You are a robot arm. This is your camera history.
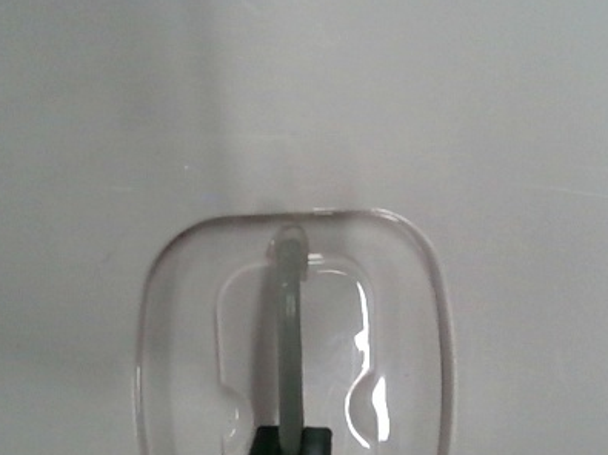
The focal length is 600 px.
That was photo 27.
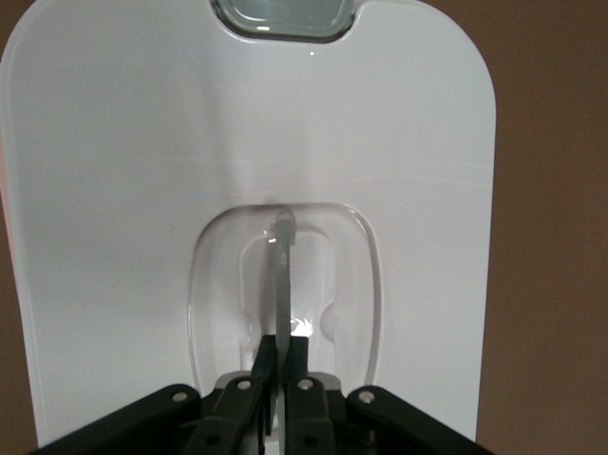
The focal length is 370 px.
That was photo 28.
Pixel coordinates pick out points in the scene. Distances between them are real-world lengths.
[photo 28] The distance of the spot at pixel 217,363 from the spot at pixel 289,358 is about 6 cm.
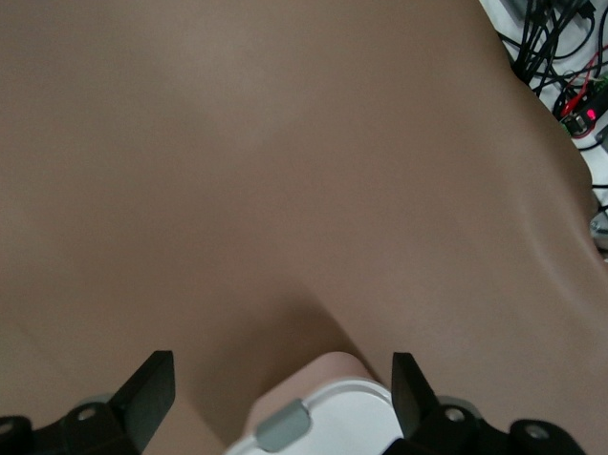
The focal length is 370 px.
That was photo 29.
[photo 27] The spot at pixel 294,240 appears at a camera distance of 18 cm.
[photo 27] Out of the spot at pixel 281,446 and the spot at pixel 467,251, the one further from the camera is the spot at pixel 467,251.
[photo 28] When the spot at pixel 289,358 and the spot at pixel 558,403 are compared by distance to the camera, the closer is the spot at pixel 289,358.
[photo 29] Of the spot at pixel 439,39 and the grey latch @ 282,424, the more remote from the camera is the spot at pixel 439,39.
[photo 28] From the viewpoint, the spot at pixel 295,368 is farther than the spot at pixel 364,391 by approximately 2 cm.
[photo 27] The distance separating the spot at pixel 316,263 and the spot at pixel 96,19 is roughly 9 cm.
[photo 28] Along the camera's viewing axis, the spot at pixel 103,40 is 16 cm out.
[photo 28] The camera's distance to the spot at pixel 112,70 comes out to 16 cm.
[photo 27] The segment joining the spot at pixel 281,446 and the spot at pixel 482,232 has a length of 9 cm.
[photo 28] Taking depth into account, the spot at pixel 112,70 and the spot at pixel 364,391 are 17 cm apart.
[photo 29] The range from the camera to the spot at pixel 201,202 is 53 cm.
